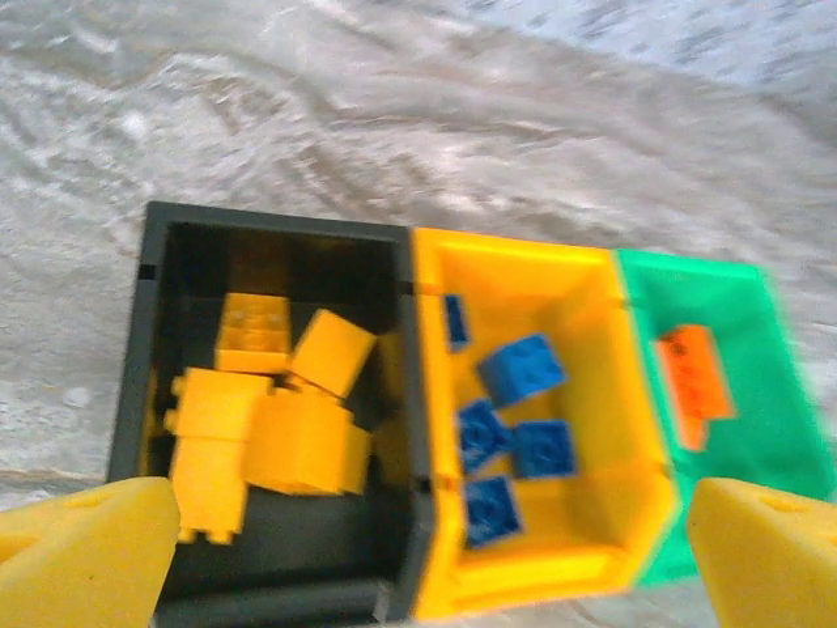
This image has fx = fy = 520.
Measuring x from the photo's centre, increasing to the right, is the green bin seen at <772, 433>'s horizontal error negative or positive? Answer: Positive.
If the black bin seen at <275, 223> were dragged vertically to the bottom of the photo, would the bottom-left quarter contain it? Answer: Yes.
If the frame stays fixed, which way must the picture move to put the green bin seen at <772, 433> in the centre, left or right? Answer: Left.
